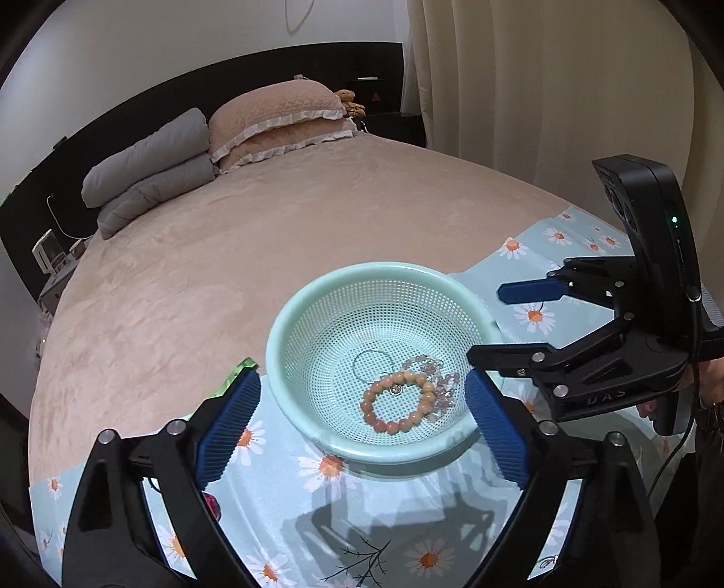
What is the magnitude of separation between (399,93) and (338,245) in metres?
1.705

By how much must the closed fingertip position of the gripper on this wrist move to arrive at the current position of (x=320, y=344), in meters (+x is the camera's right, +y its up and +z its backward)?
(-0.046, -0.022, -0.179)

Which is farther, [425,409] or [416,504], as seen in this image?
[425,409]

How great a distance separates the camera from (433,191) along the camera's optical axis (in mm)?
622

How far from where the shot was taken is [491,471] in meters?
0.201

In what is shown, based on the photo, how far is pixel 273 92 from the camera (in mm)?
1003

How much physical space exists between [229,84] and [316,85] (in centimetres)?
49.1

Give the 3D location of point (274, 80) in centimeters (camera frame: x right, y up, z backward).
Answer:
(-48.0, 119.0, -115.9)

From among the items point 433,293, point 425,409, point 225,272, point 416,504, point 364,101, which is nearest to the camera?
point 416,504

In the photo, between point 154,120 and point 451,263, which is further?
point 154,120

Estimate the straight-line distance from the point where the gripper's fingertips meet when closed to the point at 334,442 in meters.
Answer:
0.080

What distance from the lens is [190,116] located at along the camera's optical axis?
2.804 ft

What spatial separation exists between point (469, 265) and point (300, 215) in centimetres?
37.2

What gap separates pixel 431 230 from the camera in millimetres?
489

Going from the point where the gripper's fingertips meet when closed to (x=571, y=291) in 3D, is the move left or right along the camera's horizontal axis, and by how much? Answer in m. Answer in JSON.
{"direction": "right", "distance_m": 0.152}

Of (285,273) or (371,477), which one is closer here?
(371,477)

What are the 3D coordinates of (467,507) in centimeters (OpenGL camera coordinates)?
(9.4, -18.9, -18.0)

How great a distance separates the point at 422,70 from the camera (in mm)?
1182

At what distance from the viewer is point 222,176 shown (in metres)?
1.014

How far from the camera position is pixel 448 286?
0.282m

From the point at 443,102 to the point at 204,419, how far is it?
1687 millimetres

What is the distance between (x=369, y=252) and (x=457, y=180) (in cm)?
40.6

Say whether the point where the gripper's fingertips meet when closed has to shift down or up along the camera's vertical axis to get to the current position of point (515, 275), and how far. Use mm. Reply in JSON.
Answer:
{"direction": "up", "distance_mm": 63}

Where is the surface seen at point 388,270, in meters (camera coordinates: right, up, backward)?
(0.029, 0.026, -0.305)

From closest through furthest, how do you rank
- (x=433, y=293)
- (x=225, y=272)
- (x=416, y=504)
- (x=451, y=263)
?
(x=416, y=504), (x=433, y=293), (x=451, y=263), (x=225, y=272)

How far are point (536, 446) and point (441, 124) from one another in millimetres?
1683

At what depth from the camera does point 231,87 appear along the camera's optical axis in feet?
3.485
